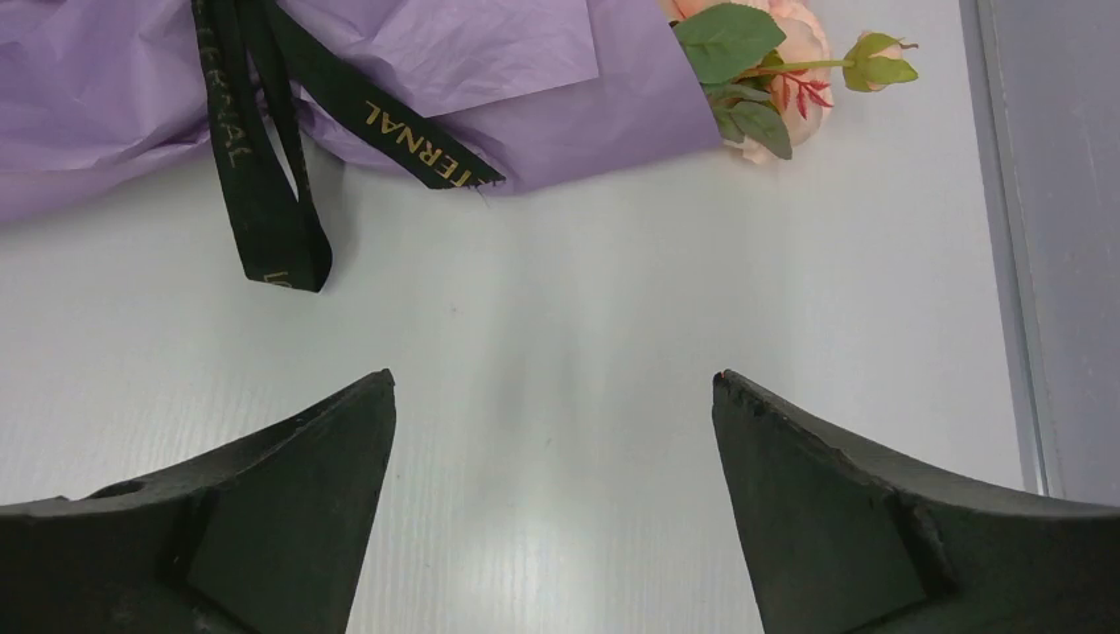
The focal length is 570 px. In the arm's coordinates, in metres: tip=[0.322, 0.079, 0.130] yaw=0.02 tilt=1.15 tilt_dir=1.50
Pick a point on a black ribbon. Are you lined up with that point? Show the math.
Black ribbon: pixel (243, 27)
Going straight down, the gripper lands at: (501, 418)
Error right in the image ≈ -0.108 m
Error up in the image ≈ 0.139 m
Image right, in the arm's axes = (cos(yaw), sin(yaw)) = (cos(0.02), sin(0.02)) = (1.000, 0.020)
Image up, in the arm's axes = (-sin(yaw), cos(yaw)) = (-0.020, 1.000)
Move = error right * image right + error up * image up = -0.108 * (1.000, 0.020) + 0.139 * (-0.020, 1.000) = (-0.111, 0.137) m
Goal = tip + move = (0.322, 0.079) + (-0.111, 0.137) = (0.211, 0.216) m
Length of the move = sqrt((-0.111)^2 + 0.137^2) = 0.176 m
Lined up (within 0.02 m)? 0.176 >= 0.02, so no
